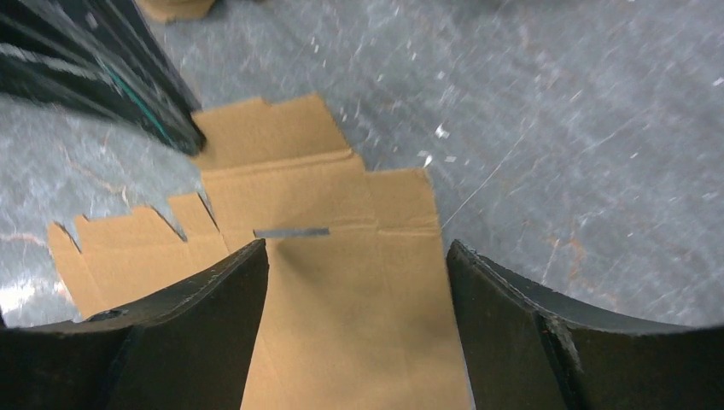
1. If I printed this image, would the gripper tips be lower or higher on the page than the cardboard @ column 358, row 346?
Higher.
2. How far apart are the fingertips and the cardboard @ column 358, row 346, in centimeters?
Approx. 4.1 centimeters.
